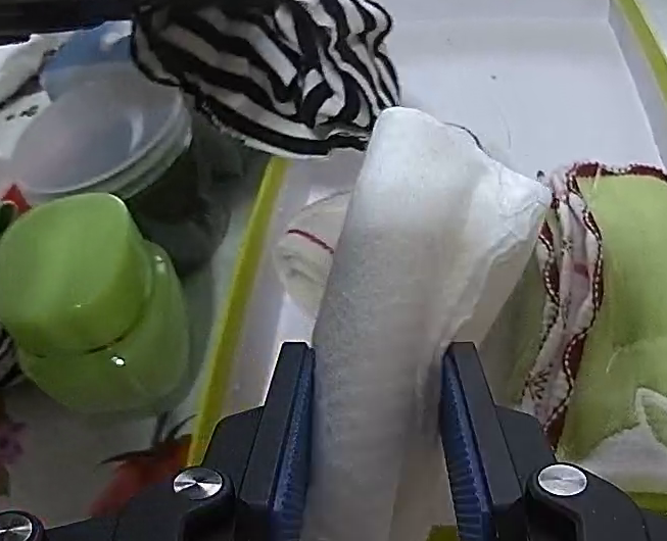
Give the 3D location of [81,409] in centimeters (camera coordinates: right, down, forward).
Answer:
(-8.0, 4.6, 18.6)

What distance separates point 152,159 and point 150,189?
1.0cm

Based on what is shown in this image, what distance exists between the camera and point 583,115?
252mm

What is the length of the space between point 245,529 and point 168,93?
171mm

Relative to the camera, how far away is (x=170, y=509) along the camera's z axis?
0.247 ft

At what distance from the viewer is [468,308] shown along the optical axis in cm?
12.1

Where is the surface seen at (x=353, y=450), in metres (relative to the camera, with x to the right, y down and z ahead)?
(0.003, 0.031, 0.106)

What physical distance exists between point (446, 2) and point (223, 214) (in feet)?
0.563

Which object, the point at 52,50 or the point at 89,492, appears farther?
the point at 52,50

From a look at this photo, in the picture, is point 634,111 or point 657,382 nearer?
point 657,382

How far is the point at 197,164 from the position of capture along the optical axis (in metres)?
0.227

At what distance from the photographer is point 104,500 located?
181mm

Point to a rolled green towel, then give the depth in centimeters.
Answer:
[641,306], 13.6 centimeters

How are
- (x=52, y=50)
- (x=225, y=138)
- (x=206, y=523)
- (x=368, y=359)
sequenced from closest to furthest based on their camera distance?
(x=206, y=523)
(x=368, y=359)
(x=225, y=138)
(x=52, y=50)

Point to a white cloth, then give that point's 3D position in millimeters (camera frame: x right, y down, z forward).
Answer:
(407,296), at (13, 5, 114)

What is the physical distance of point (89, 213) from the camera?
175 mm

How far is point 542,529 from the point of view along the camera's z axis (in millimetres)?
74

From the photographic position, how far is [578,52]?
0.928 feet

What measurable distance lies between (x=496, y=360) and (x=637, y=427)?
35 millimetres
